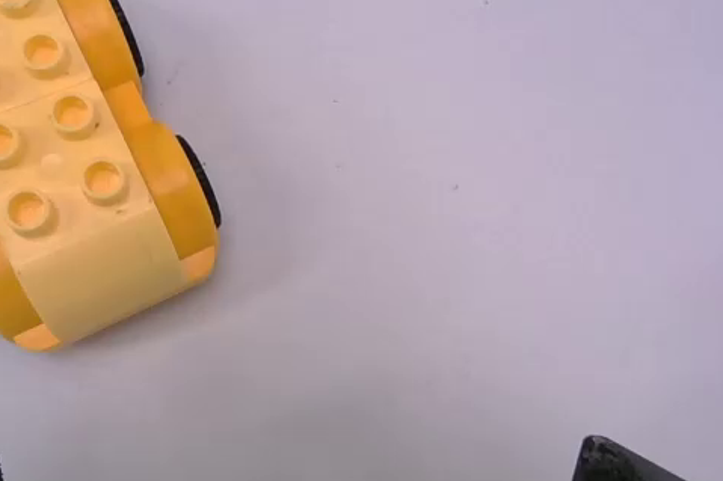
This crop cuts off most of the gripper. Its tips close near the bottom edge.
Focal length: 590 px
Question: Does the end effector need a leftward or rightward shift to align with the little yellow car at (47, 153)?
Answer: left

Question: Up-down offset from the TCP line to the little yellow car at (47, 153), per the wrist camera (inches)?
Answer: 1.5 up

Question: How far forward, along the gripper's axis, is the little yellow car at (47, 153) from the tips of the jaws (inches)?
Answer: 2.0

